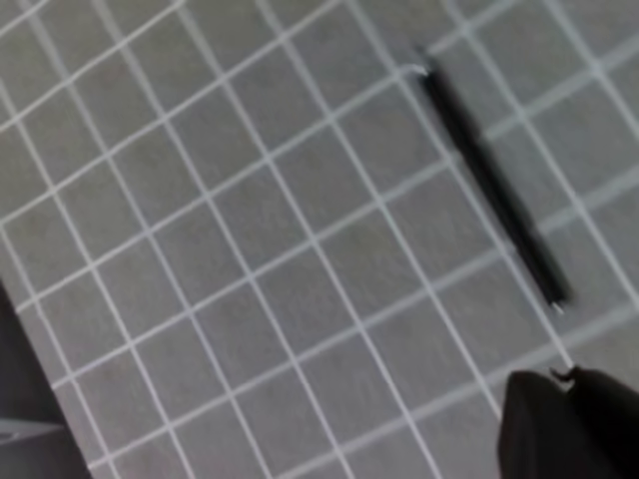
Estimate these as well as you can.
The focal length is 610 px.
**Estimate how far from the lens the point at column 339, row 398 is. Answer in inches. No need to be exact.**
approx. 12 in

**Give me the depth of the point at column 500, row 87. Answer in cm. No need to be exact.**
approx. 29 cm

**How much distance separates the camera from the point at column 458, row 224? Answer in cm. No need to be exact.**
approx. 30 cm

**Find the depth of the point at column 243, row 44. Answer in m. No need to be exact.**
approx. 0.32 m

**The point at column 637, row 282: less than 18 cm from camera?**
nope

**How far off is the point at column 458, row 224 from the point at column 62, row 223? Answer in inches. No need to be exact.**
approx. 9 in

